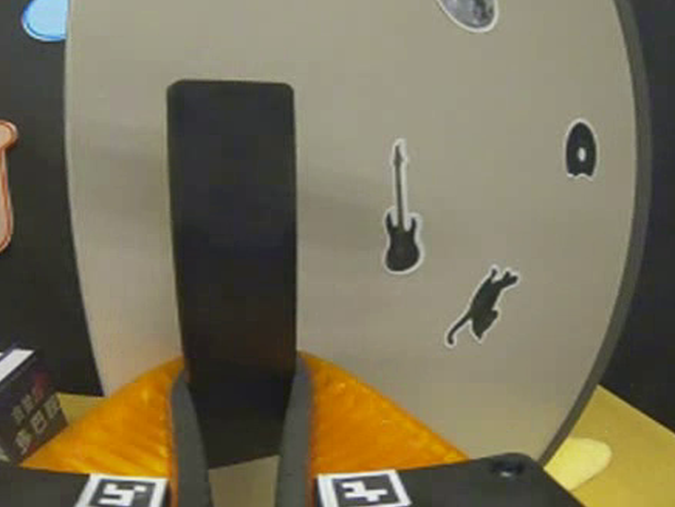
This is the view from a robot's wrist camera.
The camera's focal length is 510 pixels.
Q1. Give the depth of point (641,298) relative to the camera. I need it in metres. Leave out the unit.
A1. 0.931

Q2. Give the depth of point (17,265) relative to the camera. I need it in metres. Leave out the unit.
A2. 0.705

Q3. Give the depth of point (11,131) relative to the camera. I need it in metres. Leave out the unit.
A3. 0.660

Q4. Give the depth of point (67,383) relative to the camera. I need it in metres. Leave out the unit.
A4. 0.762

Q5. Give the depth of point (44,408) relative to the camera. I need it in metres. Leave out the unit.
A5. 0.539

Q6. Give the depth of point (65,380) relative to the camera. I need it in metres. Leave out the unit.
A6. 0.760

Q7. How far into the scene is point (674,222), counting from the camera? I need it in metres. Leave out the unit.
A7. 0.901

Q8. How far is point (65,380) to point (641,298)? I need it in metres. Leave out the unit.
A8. 1.120

